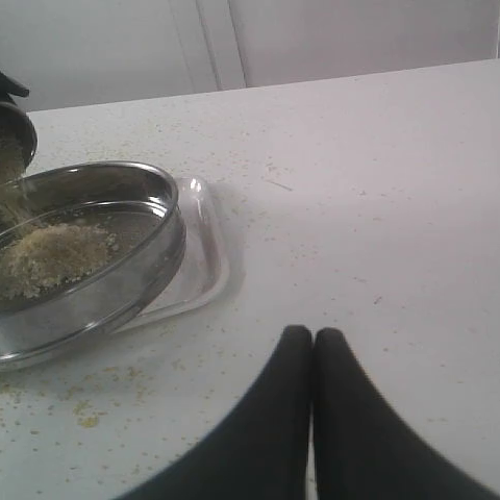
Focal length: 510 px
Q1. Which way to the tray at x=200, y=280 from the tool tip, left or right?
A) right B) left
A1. B

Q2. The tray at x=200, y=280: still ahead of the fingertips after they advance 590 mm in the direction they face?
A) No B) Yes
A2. A

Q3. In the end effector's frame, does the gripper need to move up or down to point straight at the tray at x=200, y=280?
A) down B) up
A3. A

